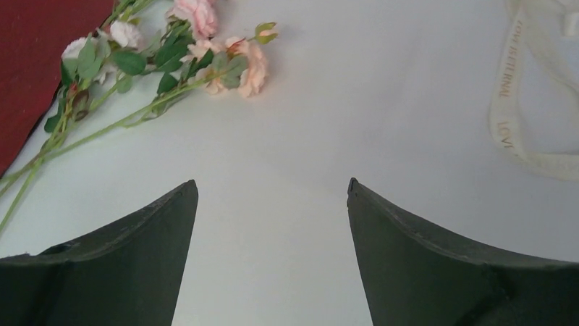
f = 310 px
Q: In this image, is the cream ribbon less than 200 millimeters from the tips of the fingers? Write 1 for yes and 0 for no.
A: 0
